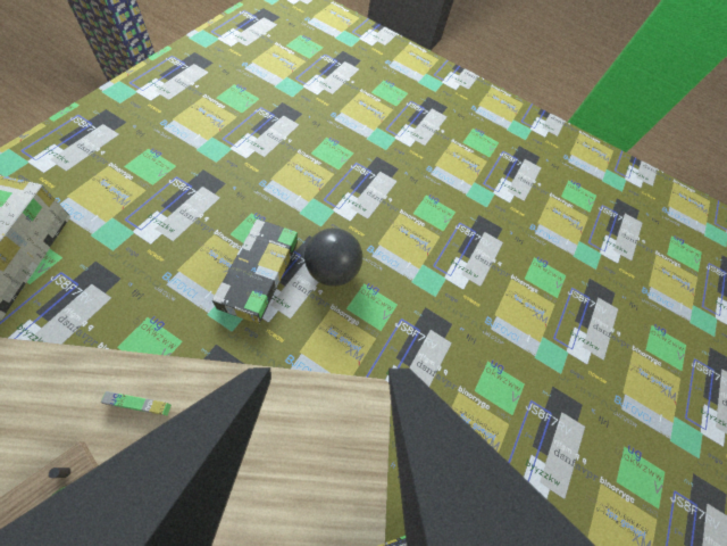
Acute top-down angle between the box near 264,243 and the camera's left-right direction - 73 degrees
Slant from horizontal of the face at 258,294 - 1 degree
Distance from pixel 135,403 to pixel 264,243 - 20 cm
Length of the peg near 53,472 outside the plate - 2 cm
